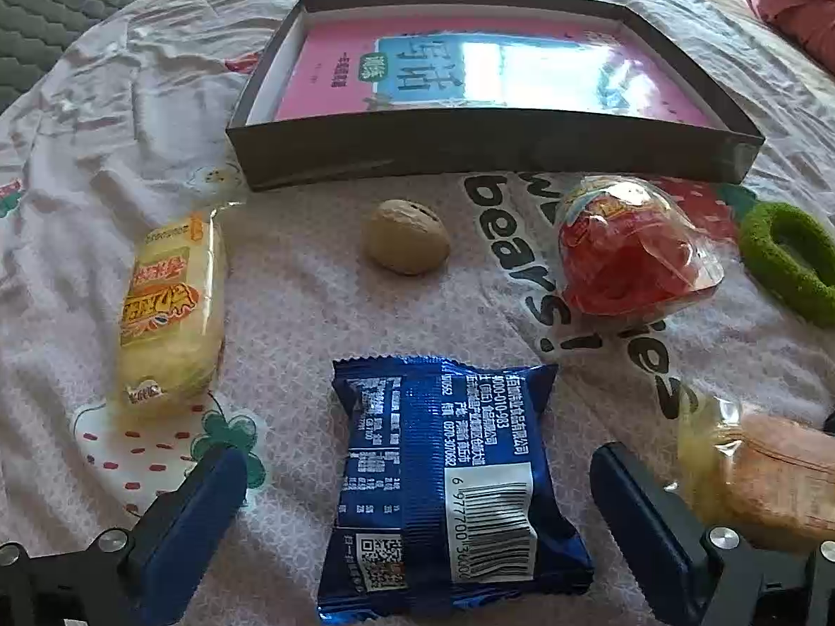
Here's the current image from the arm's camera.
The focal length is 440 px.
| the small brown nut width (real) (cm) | 3 |
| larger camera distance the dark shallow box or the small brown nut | dark shallow box |
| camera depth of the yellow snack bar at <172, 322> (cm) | 13 |
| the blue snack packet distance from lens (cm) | 10 |
